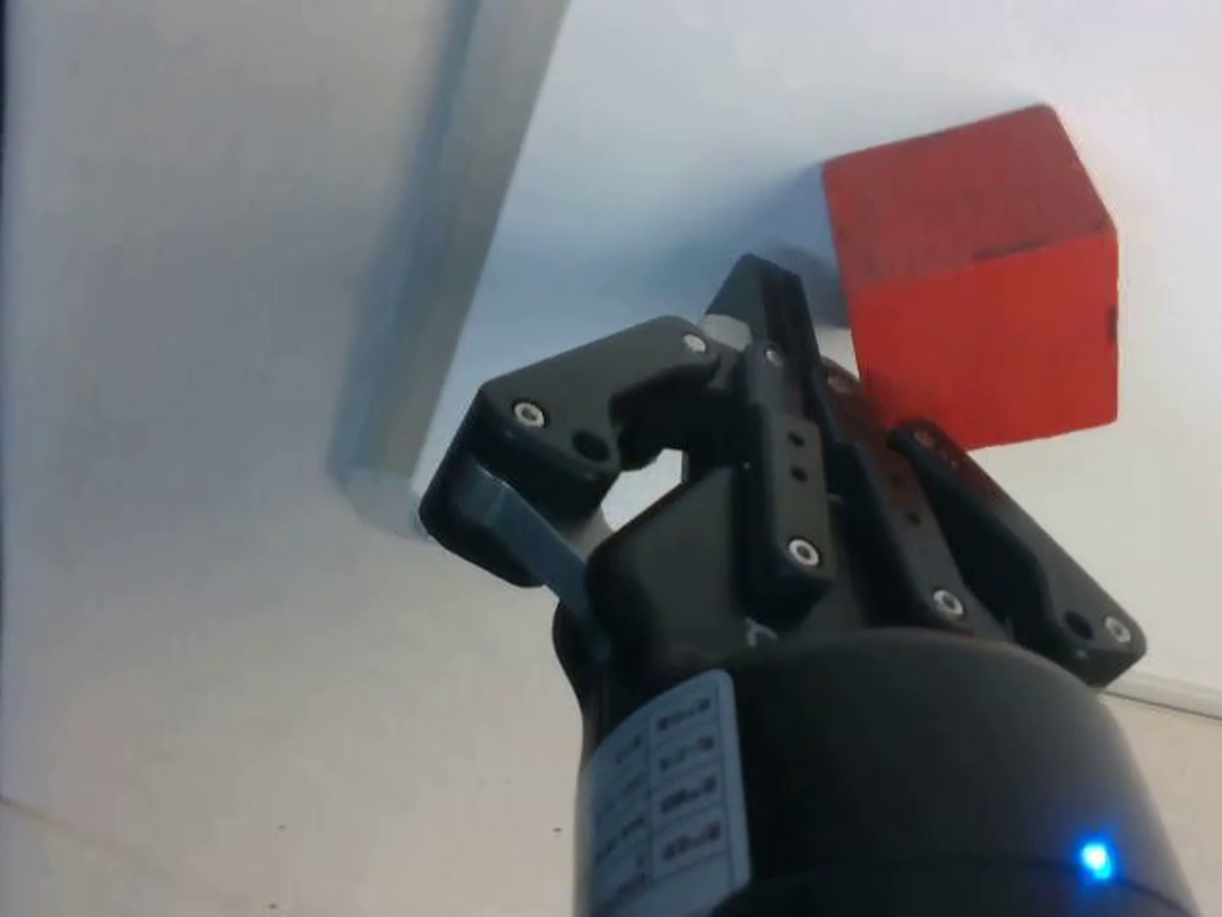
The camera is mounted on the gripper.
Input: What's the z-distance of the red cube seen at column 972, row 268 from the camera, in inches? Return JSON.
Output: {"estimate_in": 8.6}
